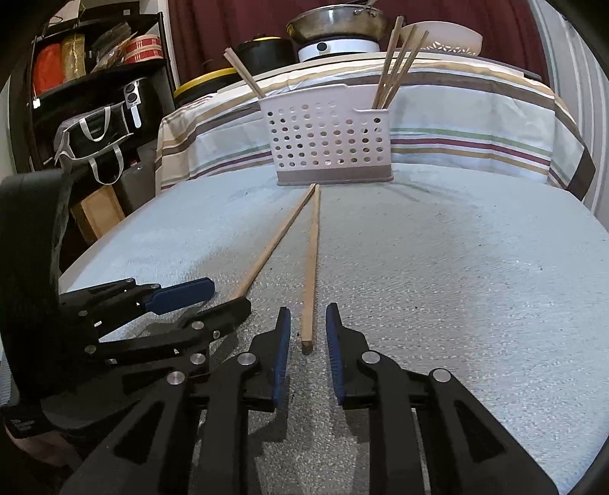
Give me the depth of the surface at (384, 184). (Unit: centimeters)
30 centimeters.
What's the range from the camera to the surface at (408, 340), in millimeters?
120 millimeters.
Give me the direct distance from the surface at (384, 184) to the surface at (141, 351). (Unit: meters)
0.32 meters.
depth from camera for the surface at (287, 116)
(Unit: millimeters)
292 millimeters.
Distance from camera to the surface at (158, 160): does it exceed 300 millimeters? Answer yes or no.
Yes.
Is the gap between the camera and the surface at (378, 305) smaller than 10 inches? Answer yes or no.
Yes.
